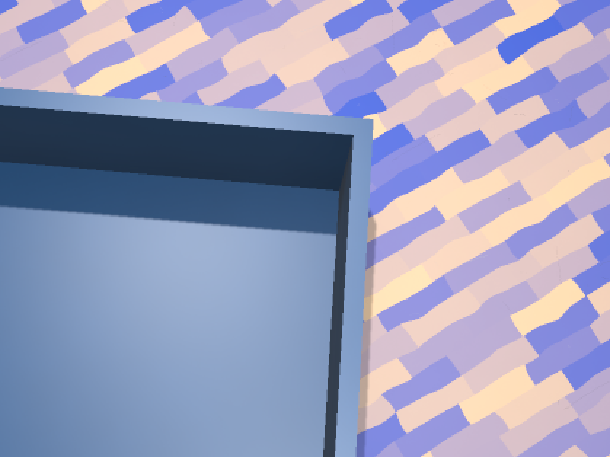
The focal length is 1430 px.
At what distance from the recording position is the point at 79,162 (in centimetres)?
72.1

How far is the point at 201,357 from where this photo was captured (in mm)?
700

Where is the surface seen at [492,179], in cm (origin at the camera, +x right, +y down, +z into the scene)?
(9.8, -2.5, 74.6)

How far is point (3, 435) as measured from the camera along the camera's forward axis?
2.231 ft

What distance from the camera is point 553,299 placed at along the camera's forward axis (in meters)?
0.726

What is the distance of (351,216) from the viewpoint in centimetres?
65.3

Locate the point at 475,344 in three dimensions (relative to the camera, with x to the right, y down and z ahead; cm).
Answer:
(8.5, 5.8, 71.5)

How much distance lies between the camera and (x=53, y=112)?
2.180 feet

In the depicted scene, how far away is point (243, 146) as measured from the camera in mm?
688

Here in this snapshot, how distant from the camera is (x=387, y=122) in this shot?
2.469ft

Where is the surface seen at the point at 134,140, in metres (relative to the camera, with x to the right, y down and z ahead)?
(-0.083, -0.043, 0.689)

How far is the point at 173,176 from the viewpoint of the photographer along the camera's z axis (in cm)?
73.1
